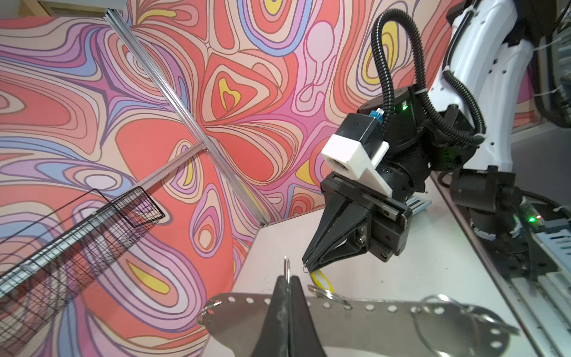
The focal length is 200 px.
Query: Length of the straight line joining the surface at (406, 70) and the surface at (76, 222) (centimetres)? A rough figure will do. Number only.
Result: 95
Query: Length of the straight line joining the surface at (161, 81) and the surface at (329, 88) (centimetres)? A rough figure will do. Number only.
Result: 66
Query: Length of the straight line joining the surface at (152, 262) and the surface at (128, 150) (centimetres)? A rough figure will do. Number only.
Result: 34
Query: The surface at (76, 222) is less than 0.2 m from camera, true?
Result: Nope.
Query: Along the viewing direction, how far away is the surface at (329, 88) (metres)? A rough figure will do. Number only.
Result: 0.65
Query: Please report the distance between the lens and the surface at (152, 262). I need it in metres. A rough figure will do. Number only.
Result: 0.59
